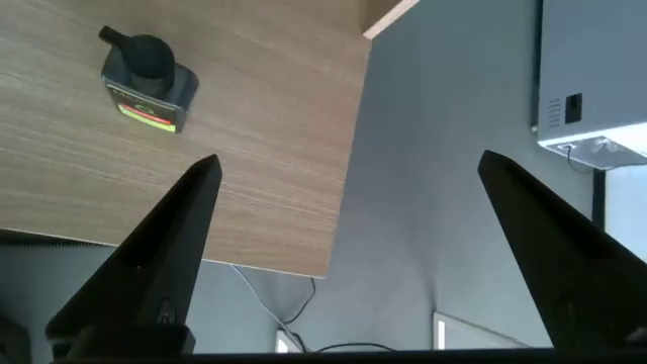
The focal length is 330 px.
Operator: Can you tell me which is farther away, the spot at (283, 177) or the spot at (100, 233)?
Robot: the spot at (283, 177)
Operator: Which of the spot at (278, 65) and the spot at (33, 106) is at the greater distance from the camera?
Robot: the spot at (278, 65)
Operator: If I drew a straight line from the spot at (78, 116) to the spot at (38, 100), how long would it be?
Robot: 3.2 centimetres
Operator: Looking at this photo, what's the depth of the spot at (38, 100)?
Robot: 30.0 centimetres
